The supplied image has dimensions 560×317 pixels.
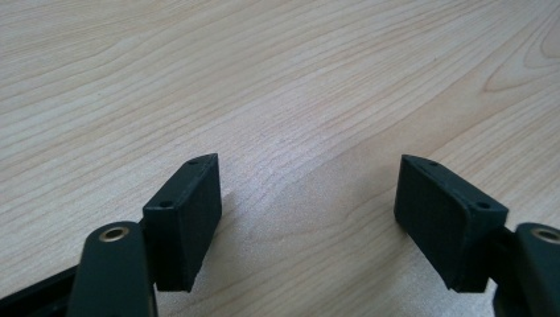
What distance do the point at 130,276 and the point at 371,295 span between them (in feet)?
0.26

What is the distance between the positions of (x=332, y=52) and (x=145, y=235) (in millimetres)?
129

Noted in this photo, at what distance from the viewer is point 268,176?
0.384 ft

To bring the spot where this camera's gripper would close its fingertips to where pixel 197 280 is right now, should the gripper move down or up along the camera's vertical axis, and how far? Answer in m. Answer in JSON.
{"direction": "down", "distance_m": 0.034}

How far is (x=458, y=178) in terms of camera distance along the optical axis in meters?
0.08

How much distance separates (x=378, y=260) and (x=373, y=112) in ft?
0.22

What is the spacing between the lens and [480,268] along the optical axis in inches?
2.58

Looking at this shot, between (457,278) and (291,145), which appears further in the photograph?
(291,145)

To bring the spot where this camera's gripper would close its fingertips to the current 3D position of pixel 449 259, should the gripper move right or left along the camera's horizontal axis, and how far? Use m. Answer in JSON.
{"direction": "right", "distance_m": 0.032}

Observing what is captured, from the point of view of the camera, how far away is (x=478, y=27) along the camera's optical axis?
0.16 metres

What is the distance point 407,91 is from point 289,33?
2.78 inches

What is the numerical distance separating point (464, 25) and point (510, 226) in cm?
11.8

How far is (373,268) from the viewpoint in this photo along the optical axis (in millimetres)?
101

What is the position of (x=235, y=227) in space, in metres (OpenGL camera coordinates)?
(-0.017, -0.026, -0.107)

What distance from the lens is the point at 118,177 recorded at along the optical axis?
116 millimetres

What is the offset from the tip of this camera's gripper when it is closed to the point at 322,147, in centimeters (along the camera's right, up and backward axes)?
(0.9, 1.2, -1.0)

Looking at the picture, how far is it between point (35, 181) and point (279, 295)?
10.7 centimetres

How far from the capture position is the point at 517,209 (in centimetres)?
11.2

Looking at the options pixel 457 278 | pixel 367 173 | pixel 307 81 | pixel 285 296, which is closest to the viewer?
pixel 457 278

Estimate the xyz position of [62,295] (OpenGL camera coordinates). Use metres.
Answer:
(-0.044, -0.028, -0.058)

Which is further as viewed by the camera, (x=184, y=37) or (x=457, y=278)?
(x=184, y=37)

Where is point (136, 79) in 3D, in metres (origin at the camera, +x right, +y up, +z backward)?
(-0.071, 0.039, -0.141)

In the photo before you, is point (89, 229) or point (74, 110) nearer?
point (89, 229)

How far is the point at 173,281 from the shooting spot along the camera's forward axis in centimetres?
6.6

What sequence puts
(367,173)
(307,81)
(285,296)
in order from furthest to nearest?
(307,81)
(367,173)
(285,296)

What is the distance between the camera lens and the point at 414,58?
15.1 centimetres

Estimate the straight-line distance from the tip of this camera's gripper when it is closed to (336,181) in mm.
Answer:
13
